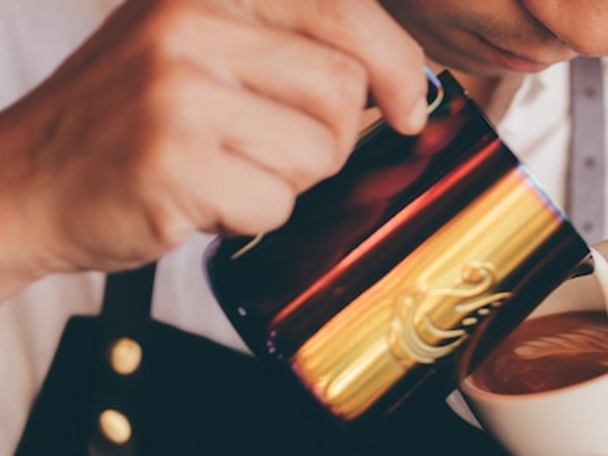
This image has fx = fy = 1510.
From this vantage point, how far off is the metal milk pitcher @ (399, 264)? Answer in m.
About 0.468 m
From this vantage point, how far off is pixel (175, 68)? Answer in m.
About 0.439 m
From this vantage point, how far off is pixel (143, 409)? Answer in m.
About 0.538 m
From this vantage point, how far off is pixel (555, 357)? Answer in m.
About 0.564 m
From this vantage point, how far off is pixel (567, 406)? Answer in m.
About 0.485 m
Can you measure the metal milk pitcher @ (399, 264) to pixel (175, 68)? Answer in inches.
About 3.5 in
